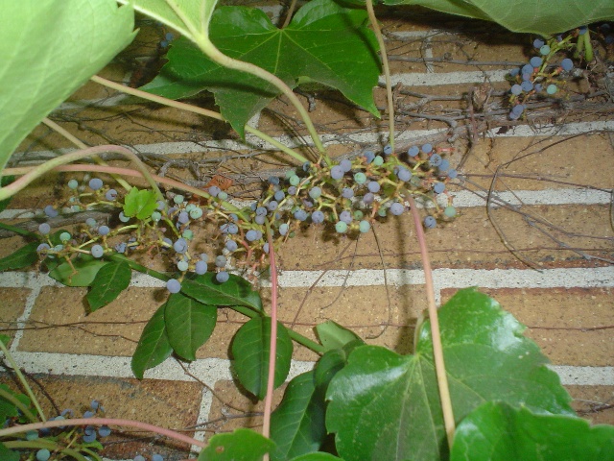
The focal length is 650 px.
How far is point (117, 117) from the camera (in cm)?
61.4
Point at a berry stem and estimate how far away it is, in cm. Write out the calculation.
Location: (435, 327)
Edges: (410, 195), (450, 448)
Size in the image = sqrt((450 - 410)^2 + (448 - 195)^2) = 256 px
Actual size: about 14.5 cm
Depth = focal length * actual size / size in the image = 650 * 14.5 / 256 = 36.8 cm
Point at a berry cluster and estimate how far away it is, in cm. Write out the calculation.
Location: (251, 225)
Edges: (38, 248), (456, 176)
Size in the image = sqrt((456 - 38)^2 + (248 - 176)^2) = 424 px
Actual size: about 29.6 cm
Depth = focal length * actual size / size in the image = 650 * 29.6 / 424 = 45.4 cm
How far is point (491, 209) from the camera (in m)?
0.47
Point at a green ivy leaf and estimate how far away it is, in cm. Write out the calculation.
Location: (259, 354)
Edges: (258, 399), (262, 317)
Size in the image = sqrt((262 - 258)^2 + (399 - 317)^2) = 82 px
Actual size: about 5.8 cm
Depth = focal length * actual size / size in the image = 650 * 5.8 / 82 = 46.0 cm
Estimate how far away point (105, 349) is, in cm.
53.1
